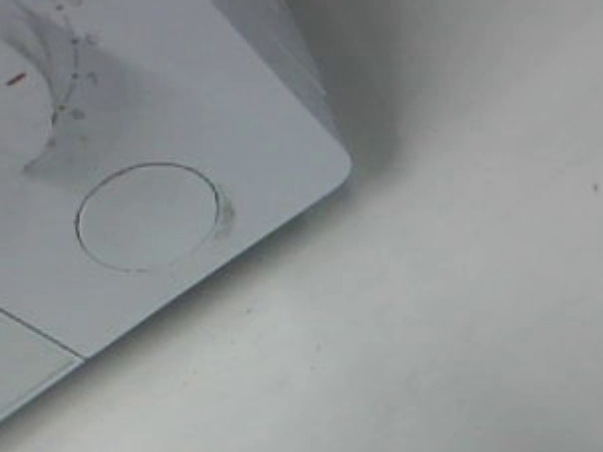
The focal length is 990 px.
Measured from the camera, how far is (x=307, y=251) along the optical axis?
27.3cm

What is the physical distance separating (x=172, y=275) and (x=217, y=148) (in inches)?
1.67

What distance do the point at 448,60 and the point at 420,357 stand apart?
0.293 feet

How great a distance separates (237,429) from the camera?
0.833ft

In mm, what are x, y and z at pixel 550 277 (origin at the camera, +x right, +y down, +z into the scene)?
(55, 12, 230)

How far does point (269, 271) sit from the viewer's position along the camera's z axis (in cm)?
27.6

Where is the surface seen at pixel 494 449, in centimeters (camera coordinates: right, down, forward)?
(4.0, 4.7, 21.5)

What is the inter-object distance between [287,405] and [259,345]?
2.1 centimetres

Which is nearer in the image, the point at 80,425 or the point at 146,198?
the point at 146,198

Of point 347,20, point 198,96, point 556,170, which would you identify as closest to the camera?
point 198,96

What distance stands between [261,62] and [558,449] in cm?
10.2

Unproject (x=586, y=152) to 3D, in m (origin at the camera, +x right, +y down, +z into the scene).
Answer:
(0.065, -0.017, 0.243)

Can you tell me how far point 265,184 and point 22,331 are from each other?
0.08 metres

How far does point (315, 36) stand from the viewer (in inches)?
12.51

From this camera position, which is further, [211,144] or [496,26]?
[496,26]

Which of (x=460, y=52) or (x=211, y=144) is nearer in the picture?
(x=211, y=144)

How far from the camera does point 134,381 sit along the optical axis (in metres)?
0.28

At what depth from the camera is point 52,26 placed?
0.20m

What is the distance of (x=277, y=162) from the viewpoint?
242 millimetres

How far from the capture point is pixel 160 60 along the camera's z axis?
211 mm

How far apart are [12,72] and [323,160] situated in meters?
0.09

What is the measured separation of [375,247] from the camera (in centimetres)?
26.1

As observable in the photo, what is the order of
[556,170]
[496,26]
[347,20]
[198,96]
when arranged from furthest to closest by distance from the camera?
[347,20] → [496,26] → [556,170] → [198,96]
